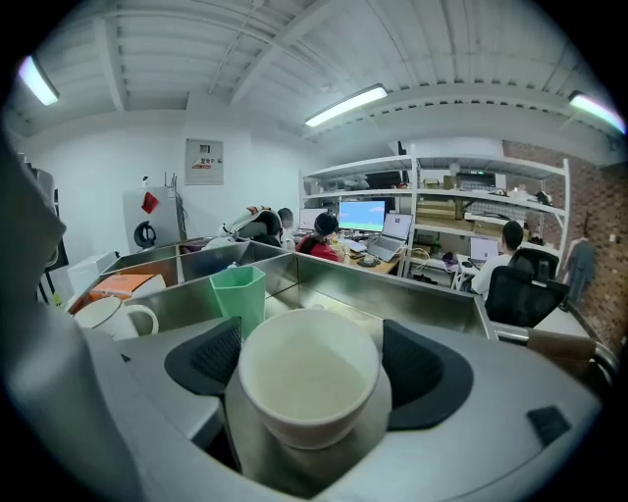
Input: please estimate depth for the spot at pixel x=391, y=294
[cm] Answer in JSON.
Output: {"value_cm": 19.9}
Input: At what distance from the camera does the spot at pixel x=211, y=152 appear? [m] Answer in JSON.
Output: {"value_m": 1.417}
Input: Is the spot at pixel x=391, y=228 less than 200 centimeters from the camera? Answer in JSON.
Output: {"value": true}
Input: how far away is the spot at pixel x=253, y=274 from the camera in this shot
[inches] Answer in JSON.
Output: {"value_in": 8.1}
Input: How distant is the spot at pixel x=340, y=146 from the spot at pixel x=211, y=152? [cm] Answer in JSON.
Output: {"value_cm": 231.2}
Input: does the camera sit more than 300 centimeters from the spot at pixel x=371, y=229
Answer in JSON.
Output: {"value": false}
